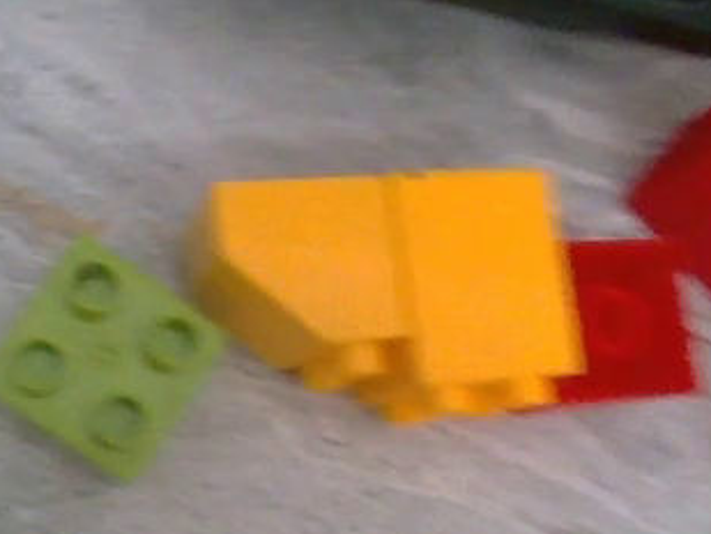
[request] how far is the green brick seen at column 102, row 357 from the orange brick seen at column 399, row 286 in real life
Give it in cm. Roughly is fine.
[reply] 5 centimeters.
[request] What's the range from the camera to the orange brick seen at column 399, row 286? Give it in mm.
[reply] 158 millimeters.
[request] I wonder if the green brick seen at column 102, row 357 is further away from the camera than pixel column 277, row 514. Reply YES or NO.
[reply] NO.
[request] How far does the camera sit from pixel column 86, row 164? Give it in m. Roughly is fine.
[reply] 0.18 meters.
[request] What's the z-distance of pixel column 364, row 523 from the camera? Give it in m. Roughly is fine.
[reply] 0.18 meters.
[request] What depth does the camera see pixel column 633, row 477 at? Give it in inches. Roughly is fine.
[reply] 8 inches.
